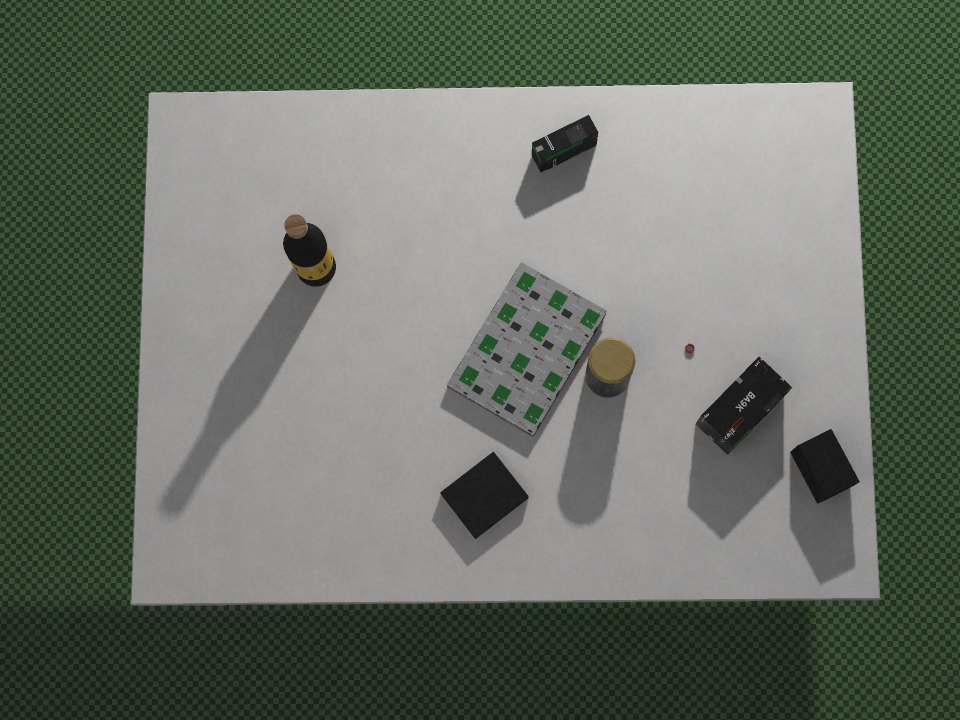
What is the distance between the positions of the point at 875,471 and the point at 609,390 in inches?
41.63

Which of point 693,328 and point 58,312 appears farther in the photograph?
point 58,312

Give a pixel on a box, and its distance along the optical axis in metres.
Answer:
(824, 466), 2.313 metres

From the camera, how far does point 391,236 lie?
246.8cm

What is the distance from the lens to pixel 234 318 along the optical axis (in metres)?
2.450

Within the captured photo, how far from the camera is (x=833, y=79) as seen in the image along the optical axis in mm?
3369

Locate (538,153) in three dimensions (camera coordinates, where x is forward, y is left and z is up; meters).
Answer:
(2.421, -0.086, 0.305)

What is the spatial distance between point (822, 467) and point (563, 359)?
0.402 metres

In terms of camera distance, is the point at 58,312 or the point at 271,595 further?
the point at 58,312

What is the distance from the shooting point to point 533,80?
3.385 meters

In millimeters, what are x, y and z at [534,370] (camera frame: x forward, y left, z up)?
(2401, -80, -15)

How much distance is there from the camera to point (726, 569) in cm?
235.9

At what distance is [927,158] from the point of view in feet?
10.929

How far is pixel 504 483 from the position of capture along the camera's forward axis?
236.6 cm

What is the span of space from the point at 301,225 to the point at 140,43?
53.63 inches

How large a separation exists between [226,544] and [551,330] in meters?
0.568

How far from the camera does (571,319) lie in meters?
2.414
